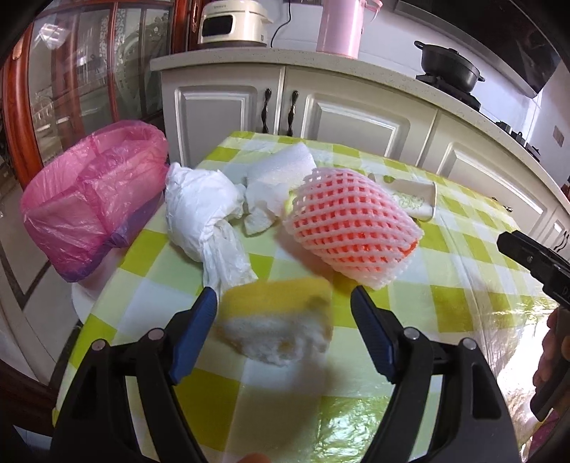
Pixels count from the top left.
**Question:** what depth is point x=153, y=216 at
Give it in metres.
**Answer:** Around 0.230 m.

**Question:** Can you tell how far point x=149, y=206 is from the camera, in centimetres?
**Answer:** Around 22.5 cm.

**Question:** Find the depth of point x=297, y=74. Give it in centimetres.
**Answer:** Around 40.8 cm.

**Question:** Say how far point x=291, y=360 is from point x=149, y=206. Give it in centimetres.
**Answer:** Around 22.4 cm.

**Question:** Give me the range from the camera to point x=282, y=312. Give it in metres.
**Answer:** Around 0.115 m.

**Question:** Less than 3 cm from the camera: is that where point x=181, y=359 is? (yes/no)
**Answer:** No.

